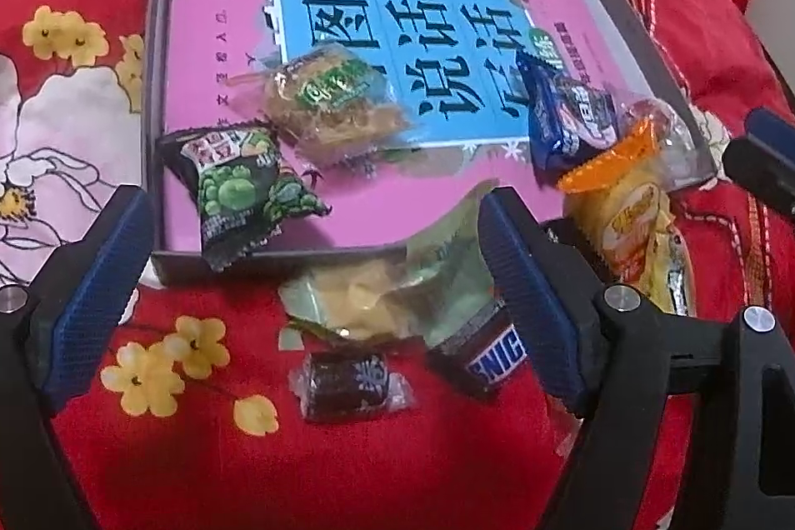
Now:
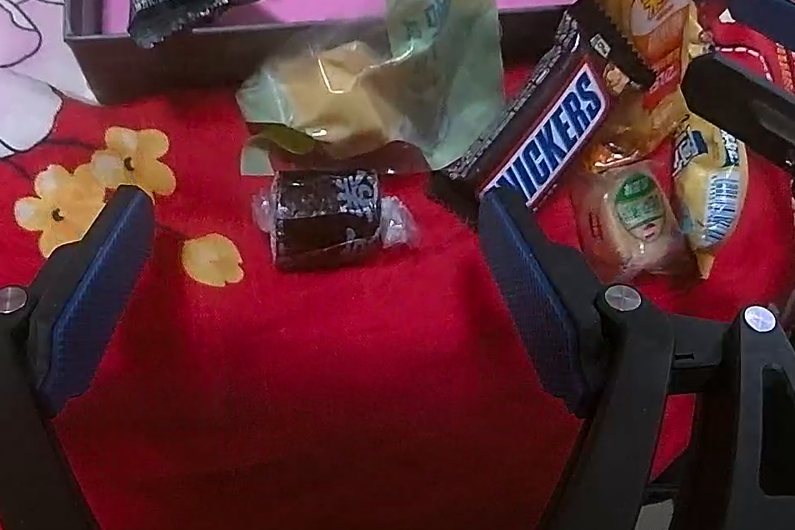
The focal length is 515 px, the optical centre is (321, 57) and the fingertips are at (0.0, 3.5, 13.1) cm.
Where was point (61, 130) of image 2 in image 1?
[138, 316]
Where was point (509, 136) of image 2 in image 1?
[493, 324]
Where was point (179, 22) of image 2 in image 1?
[243, 250]
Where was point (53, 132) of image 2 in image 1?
[132, 318]
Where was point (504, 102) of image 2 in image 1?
[492, 297]
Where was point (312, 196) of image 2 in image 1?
[337, 376]
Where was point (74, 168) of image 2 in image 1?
[149, 345]
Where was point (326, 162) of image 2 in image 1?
[349, 350]
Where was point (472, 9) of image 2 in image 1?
[473, 236]
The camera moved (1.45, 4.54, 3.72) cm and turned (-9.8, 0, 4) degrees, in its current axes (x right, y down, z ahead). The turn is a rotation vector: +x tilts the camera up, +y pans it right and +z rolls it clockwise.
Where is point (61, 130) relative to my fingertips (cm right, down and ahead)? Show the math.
Match in image 1: (138, 316)
Lens distortion: significant, but it mostly cancels in the depth
Without the rotation = (138, 316) rotated by (9.8, 0, -4) degrees = (165, 224)
Shift in x = 165 - 61 = 104 px
Pixels from centre = 165 - 321 = -156 px
Depth = (focal length · move right - pixels from centre · move ahead) / shift = (515 · 1.45 - (-156) · 3.72) / 104 = (746.75 - (-580.32)) / 104 = 1327.07 / 104 = 12.8 cm
Right of the camera ≈ -7.2 cm
Down from the camera ≈ 2.0 cm
Offset = (right, down, depth) - fingertips = (-7.2, 2.0, 12.8) - (0.0, 3.5, 13.1) = (-7.2, -1.5, -0.3) cm
Between the fingers? no
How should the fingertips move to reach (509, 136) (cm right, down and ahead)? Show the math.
Match in image 1: (493, 324)
Lens distortion: too large to triangulate
Estimated depth ≈ 15.4 cm
Right of the camera ≈ 5.9 cm
Down from the camera ≈ 2.5 cm
Offset = (right, down, depth) - fingertips = (5.9, 2.5, 15.4) - (0.0, 3.5, 13.1) = (5.9, -1.0, 2.3) cm
Between the fingers? no
